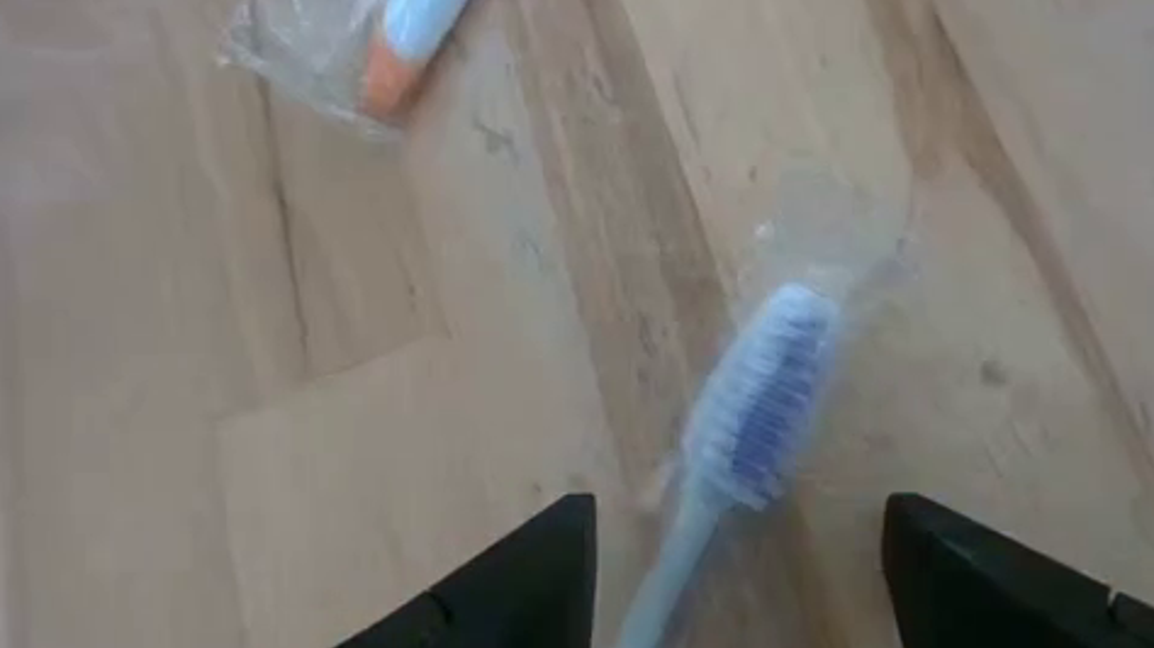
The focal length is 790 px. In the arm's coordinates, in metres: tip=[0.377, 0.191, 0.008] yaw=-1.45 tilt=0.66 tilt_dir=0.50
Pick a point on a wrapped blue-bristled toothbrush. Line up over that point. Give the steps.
Wrapped blue-bristled toothbrush: pixel (738, 427)
Spot straight below the gripper: (748, 525)
Error right in the image ≈ 0.000 m
Error up in the image ≈ 0.014 m
Image right, in the arm's axes = (cos(yaw), sin(yaw)) = (cos(-1.45), sin(-1.45)) = (0.121, -0.993)
Image up, in the arm's axes = (-sin(yaw), cos(yaw)) = (0.993, 0.121)
Move = error right × image right + error up × image up = 0.000 × (0.121, -0.993) + 0.014 × (0.993, 0.121) = (0.014, 0.002) m
Goal = tip + move = (0.377, 0.191) + (0.014, 0.002) = (0.391, 0.193) m
Distance to move = √(0.014² + 0.002²) = 0.014 m
Lined up before the move (within 0.02 m)? 0.014 < 0.02, so yes
